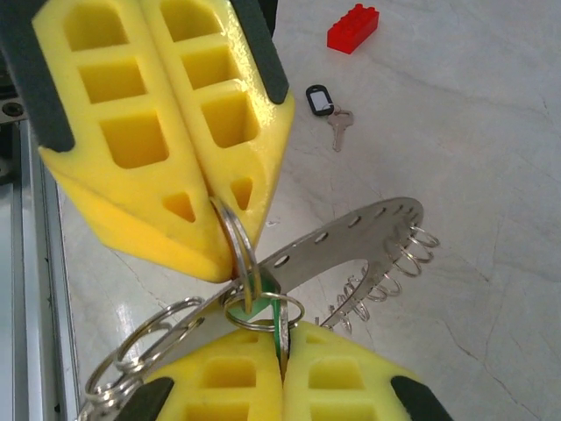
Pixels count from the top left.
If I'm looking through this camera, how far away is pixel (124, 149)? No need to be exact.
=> 68mm.
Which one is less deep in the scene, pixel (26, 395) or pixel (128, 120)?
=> Pixel (128, 120).
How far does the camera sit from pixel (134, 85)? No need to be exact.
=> 70mm.
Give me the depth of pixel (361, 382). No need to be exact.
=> 65mm.
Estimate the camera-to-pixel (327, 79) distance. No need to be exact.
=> 370mm.
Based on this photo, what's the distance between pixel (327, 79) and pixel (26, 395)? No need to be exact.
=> 372mm.
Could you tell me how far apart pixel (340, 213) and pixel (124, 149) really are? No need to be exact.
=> 225mm.
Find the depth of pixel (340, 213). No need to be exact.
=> 277mm.
